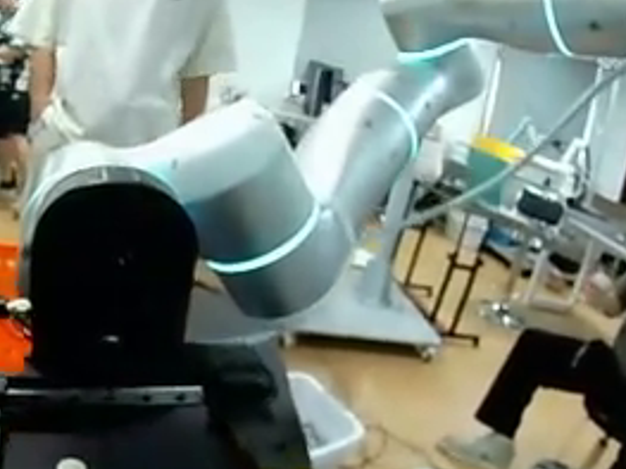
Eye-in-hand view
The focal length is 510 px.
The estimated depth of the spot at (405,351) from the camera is 2.3m.
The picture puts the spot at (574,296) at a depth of 3.7m.
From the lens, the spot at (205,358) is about 0.2m away.
